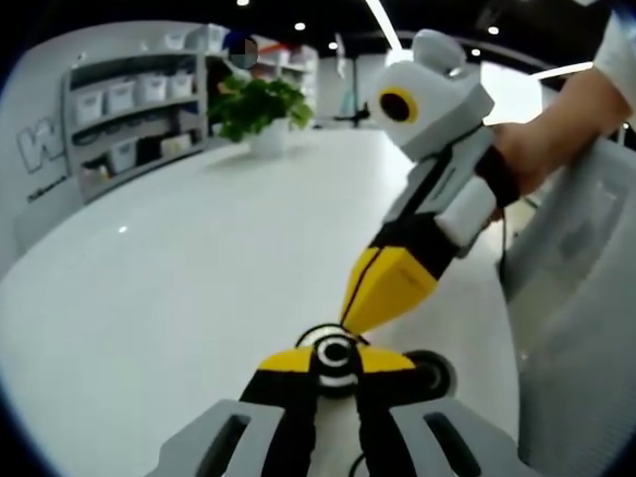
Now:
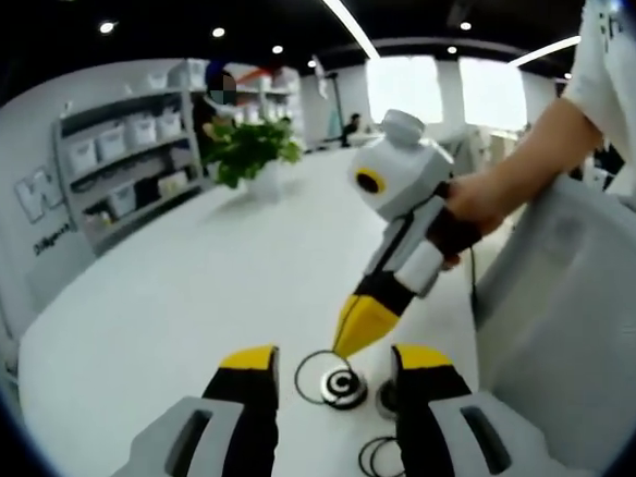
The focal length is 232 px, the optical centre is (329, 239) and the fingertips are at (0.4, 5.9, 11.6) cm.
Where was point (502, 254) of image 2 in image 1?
[537, 221]
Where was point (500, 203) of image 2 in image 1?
[545, 154]
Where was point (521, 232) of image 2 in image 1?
[558, 198]
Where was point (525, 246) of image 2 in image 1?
[563, 214]
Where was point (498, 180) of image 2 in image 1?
[542, 128]
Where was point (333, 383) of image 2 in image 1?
[320, 353]
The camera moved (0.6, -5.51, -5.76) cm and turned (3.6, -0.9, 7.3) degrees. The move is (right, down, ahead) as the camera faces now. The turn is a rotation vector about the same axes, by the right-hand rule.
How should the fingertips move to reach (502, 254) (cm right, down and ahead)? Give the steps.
In image 1: (537, 221)
Lens distortion: too large to triangulate
Estimated depth ≈ 23.1 cm
Right of the camera ≈ 21.6 cm
Down from the camera ≈ 1.8 cm
From the fingertips = (right, down, depth) - fingertips = (21.6, 1.8, 23.1) - (0.4, 5.9, 11.6) = (21.2, -4.1, 11.5) cm
Would the fingertips close on that exact spot? no
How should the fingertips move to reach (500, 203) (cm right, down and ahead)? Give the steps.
In image 1: (545, 154)
Lens distortion: too large to triangulate
Estimated depth ≈ 16.9 cm
Right of the camera ≈ 15.6 cm
Down from the camera ≈ -3.3 cm
From the fingertips = (right, down, depth) - fingertips = (15.6, -3.3, 16.9) - (0.4, 5.9, 11.6) = (15.2, -9.2, 5.3) cm
Would the fingertips close on that exact spot? no
